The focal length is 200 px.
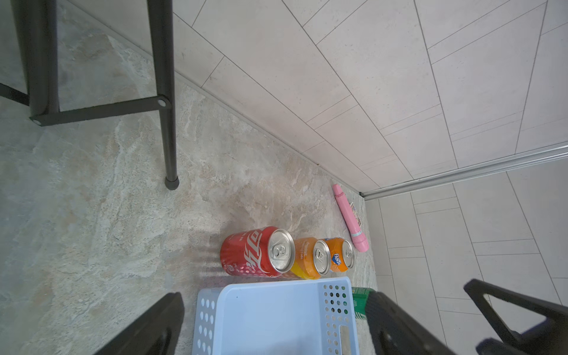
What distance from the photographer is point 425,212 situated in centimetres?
74.7

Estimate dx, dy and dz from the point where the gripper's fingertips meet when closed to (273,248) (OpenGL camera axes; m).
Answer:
(-0.004, -0.025, -0.162)

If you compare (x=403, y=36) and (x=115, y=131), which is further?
(x=403, y=36)

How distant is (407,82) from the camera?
390mm

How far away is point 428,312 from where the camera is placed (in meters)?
0.668

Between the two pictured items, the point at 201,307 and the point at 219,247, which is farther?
the point at 219,247

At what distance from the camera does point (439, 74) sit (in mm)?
375

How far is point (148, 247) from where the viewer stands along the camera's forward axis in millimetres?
253

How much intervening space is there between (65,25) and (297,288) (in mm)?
530

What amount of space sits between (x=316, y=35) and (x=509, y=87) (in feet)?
1.359

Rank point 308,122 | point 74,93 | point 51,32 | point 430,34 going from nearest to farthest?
1. point 51,32
2. point 74,93
3. point 430,34
4. point 308,122

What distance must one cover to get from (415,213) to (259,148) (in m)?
0.685

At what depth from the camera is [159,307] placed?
0.080 m

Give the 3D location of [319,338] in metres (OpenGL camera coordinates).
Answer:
(0.097, -0.316, -0.439)

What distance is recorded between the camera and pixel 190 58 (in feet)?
1.131

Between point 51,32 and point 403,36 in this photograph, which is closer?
point 51,32

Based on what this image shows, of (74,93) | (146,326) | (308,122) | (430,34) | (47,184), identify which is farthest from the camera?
(308,122)

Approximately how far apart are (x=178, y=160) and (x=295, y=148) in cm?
35.1

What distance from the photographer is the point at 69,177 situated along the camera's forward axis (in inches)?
8.52

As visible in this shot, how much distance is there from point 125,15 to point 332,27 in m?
0.303

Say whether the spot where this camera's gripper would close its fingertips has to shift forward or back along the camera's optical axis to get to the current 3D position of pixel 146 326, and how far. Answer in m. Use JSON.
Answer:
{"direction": "back", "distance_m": 0.026}

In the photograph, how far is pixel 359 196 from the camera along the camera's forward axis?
825 millimetres

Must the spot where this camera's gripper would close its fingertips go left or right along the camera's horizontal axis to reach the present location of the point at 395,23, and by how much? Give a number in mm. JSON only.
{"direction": "right", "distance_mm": 179}

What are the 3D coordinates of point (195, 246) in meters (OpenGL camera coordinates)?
(-0.119, -0.085, -0.297)

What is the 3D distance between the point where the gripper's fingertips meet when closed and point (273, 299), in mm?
316

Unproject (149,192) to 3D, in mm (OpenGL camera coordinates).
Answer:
(-171, -7, -269)

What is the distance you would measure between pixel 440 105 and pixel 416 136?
0.106 metres
